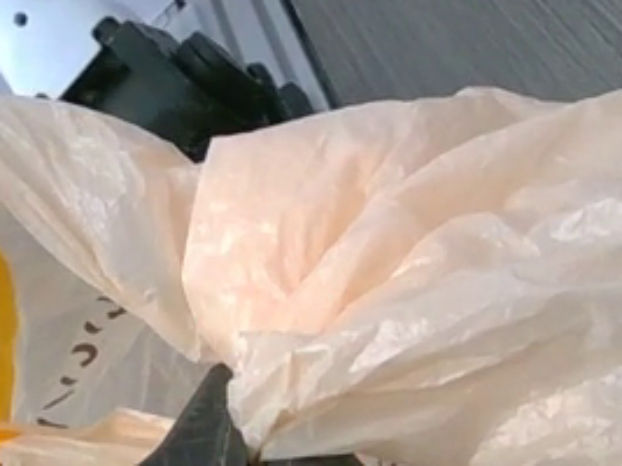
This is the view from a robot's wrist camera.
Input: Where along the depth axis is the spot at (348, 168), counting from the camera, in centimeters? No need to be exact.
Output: 14 centimetres.
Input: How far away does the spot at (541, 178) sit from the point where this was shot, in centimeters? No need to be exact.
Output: 13 centimetres.
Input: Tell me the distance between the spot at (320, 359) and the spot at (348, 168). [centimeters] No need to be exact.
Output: 4 centimetres.
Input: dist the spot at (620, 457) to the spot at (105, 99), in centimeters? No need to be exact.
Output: 39 centimetres.
